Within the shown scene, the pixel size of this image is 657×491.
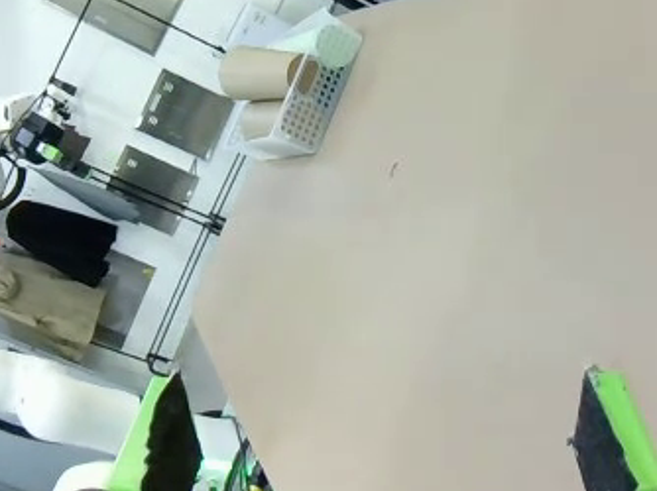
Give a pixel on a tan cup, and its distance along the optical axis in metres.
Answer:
(264, 71), 0.989 metres

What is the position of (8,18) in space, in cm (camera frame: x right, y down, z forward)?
(-195.9, -132.7, 387.7)

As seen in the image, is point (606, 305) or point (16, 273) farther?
point (16, 273)

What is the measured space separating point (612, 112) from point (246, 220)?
0.796 metres

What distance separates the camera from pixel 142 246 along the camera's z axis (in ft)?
14.442

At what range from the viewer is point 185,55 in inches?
167.89

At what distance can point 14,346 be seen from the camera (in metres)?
4.077

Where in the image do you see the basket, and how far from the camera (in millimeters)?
(303,120), 970 millimeters

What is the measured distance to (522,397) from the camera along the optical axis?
17.72 inches

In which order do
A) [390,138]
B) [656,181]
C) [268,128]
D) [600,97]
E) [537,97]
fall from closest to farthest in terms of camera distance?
1. [656,181]
2. [600,97]
3. [537,97]
4. [390,138]
5. [268,128]

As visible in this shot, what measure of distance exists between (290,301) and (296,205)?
0.556 feet

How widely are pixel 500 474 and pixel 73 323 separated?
13.527 feet

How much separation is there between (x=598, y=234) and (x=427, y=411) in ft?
0.634

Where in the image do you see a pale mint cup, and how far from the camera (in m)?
(333,44), 0.993 m

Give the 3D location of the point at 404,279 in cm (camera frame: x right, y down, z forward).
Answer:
(6.8, 3.2, 64.4)

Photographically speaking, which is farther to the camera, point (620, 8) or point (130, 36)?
point (130, 36)

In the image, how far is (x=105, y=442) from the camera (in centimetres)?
109.3

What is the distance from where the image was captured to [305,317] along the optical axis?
0.811m

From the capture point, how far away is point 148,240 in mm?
4411

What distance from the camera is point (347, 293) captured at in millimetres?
741
